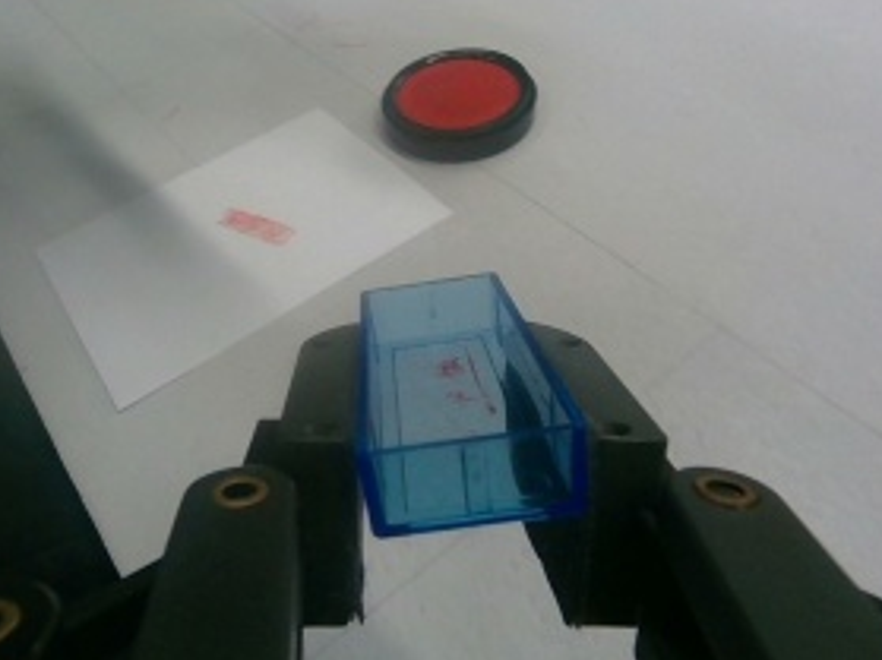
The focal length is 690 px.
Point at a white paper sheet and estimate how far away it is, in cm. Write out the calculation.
Pixel: (210, 257)
Edges: (78, 331), (380, 158)
Apparent span = √((380 − 78)² + (331 − 158)²) = 348 px
Actual span ≈ 14.6 cm
Distance = focal length × actual span / apparent span = 690 × 14.6 / 348 = 28.9 cm
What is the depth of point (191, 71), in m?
0.370
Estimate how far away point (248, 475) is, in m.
0.075
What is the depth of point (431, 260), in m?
0.266
